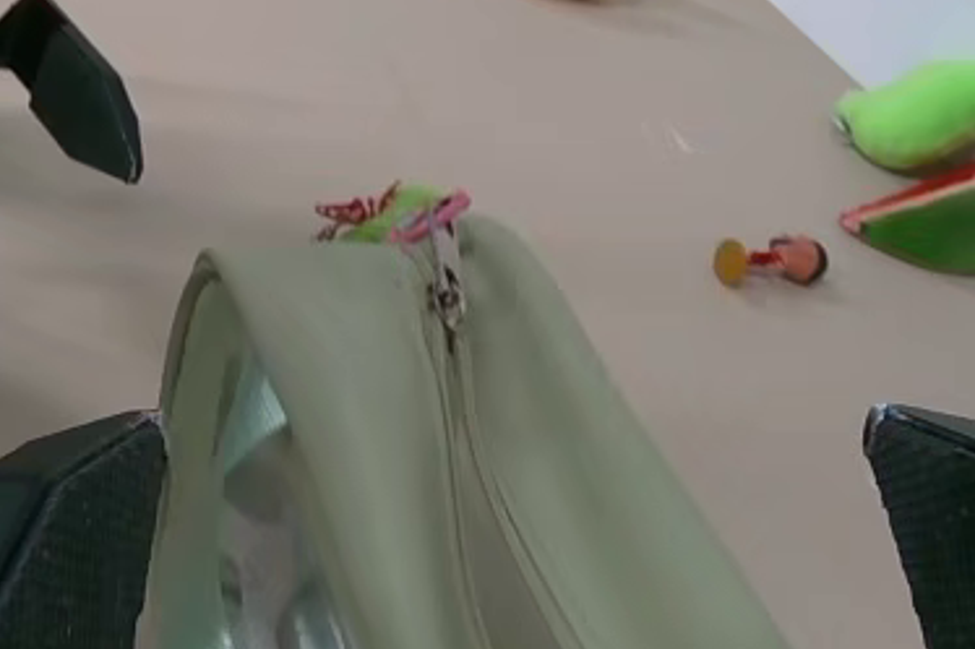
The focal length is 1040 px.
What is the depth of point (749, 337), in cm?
49.2
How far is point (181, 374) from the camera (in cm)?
21.6
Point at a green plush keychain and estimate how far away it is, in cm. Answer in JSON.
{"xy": [921, 121], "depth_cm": 65.8}
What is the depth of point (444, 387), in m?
0.190
